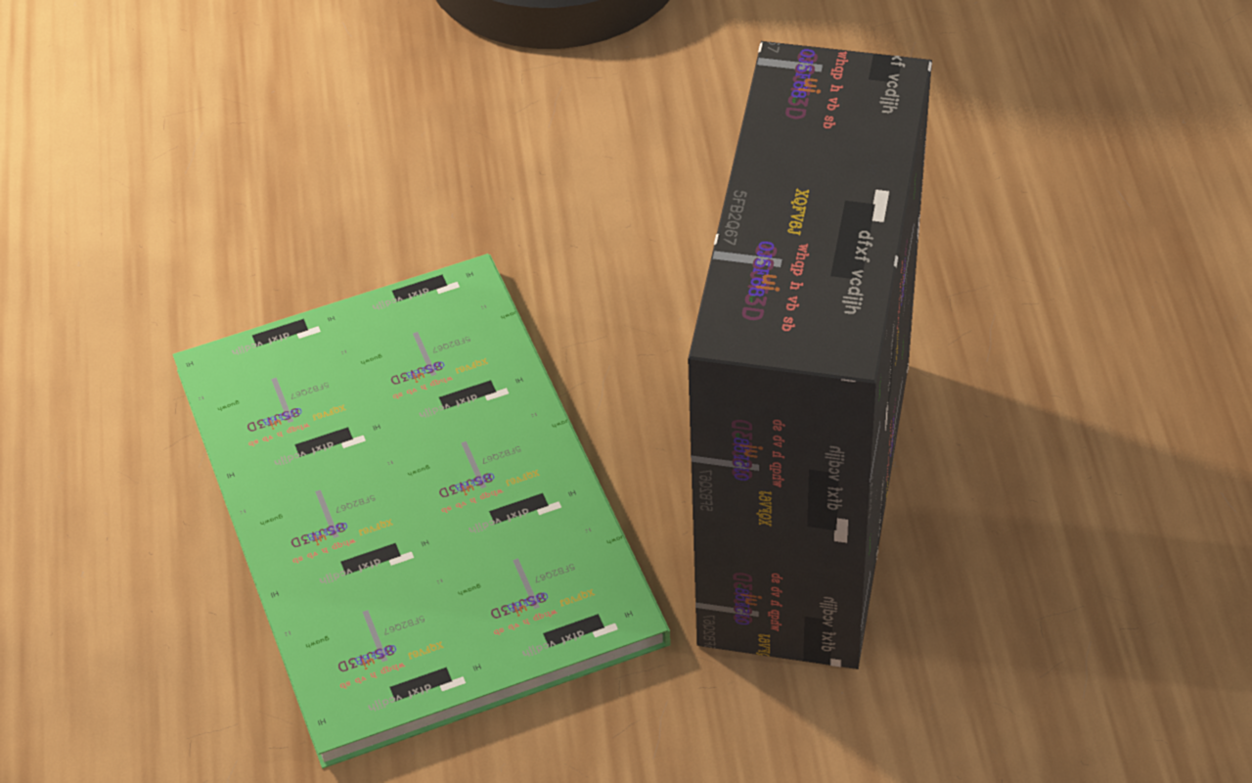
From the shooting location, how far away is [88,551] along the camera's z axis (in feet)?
3.555

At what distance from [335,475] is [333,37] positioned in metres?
0.271

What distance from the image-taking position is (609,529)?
3.496 feet

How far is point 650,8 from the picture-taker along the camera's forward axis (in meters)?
1.252

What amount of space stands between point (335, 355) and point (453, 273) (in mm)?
66

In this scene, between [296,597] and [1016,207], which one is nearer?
[296,597]

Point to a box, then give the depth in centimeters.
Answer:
(805, 351), 89.6 centimeters

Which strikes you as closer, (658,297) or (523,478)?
(523,478)

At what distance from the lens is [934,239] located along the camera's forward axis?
117.0 centimetres

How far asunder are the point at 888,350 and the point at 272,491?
0.936 ft

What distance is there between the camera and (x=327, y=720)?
101.6 centimetres

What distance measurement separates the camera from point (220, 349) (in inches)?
44.53

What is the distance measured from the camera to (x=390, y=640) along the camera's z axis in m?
1.037

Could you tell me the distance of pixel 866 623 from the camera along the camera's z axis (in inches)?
41.24

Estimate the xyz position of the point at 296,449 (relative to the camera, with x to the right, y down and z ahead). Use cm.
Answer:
(-13.8, 2.4, 109.7)

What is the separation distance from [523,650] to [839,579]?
0.437ft

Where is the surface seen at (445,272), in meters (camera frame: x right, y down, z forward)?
(-0.080, -0.052, 1.153)

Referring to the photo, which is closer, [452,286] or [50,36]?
[452,286]
